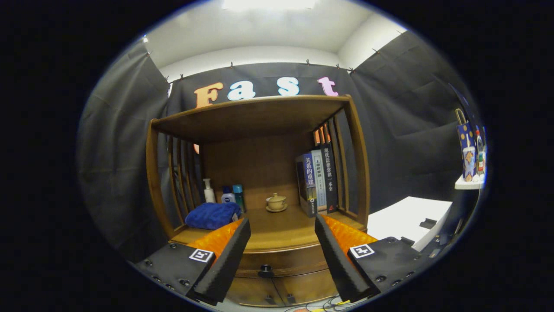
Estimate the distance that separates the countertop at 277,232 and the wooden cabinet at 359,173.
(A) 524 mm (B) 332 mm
(B)

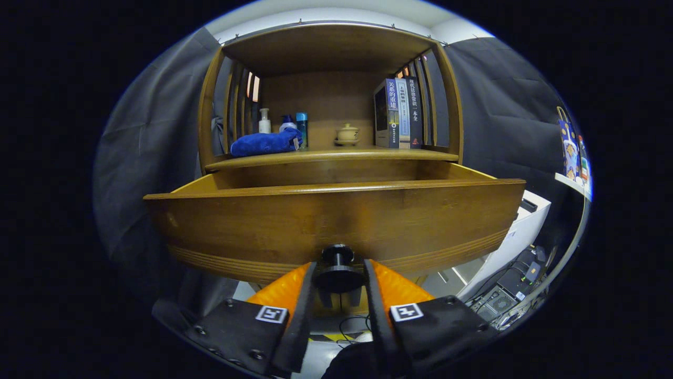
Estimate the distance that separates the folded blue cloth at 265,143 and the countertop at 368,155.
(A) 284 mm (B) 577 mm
(A)

